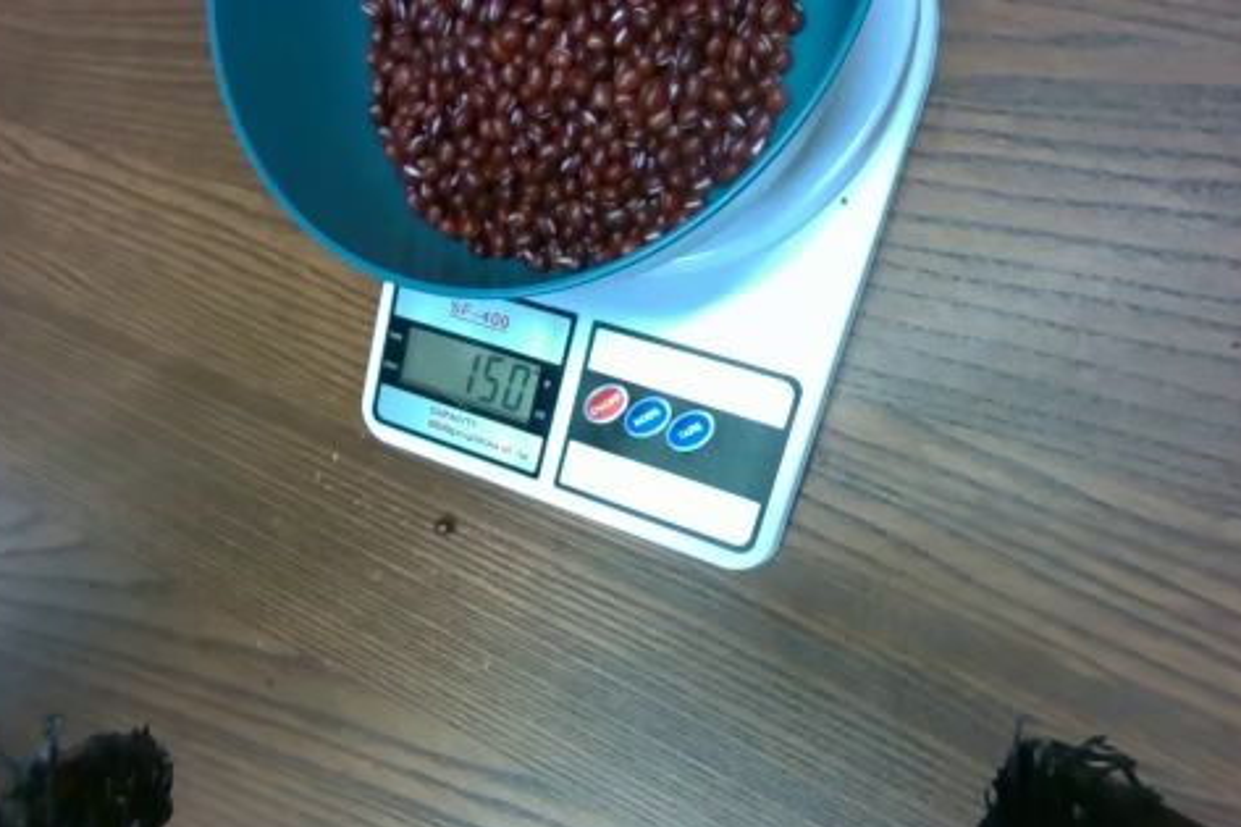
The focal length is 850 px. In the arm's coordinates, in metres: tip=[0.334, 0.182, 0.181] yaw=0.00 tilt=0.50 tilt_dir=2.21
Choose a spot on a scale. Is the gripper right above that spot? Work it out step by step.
Scale: at (620, 395)
Spot straight below the gripper: (770, 561)
Offset right in the image ≈ -0.046 m
Offset up in the image ≈ 0.053 m
Image right, in the arm's axes = (cos(yaw), sin(yaw)) = (cos(0.00), sin(0.00)) = (1.000, 0.000)
Image up, in the arm's axes = (-sin(yaw), cos(yaw)) = (0.000, 1.000)
Move = offset right × image right + offset up × image up = -0.046 × (1.000, 0.000) + 0.053 × (0.000, 1.000) = (-0.046, 0.053) m
Target = tip + move = (0.334, 0.182) + (-0.046, 0.053) = (0.288, 0.235) m
Distance to move = √((-0.046)² + 0.053²) = 0.070 m
Lined up (within 0.02 m)? 0.070 ≥ 0.02, so no
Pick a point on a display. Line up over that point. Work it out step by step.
Display: at (455, 368)
Spot straight below the gripper: (770, 561)
Offset right in the image ≈ -0.105 m
Offset up in the image ≈ 0.062 m
Image right, in the arm's axes = (cos(yaw), sin(yaw)) = (cos(0.00), sin(0.00)) = (1.000, 0.000)
Image up, in the arm's axes = (-sin(yaw), cos(yaw)) = (0.000, 1.000)
Move = offset right × image right + offset up × image up = -0.105 × (1.000, 0.000) + 0.062 × (0.000, 1.000) = (-0.105, 0.062) m
Target = tip + move = (0.334, 0.182) + (-0.105, 0.062) = (0.229, 0.244) m
Distance to move = √((-0.105)² + 0.062²) = 0.122 m
Lined up to begin with (within 0.02 m)? 0.122 ≥ 0.02, so no
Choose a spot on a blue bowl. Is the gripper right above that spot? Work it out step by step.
Blue bowl: at (292, 66)
Spot straight below the gripper: (770, 561)
Offset right in the image ≈ -0.122 m
Offset up in the image ≈ 0.140 m
Image right, in the arm's axes = (cos(yaw), sin(yaw)) = (cos(0.00), sin(0.00)) = (1.000, 0.000)
Image up, in the arm's axes = (-sin(yaw), cos(yaw)) = (0.000, 1.000)
Move = offset right × image right + offset up × image up = -0.122 × (1.000, 0.000) + 0.140 × (0.000, 1.000) = (-0.122, 0.140) m
Target = tip + move = (0.334, 0.182) + (-0.122, 0.140) = (0.212, 0.322) m
Distance to move = √((-0.122)² + 0.140²) = 0.186 m
Lined up (within 0.02 m)? 0.186 ≥ 0.02, so no
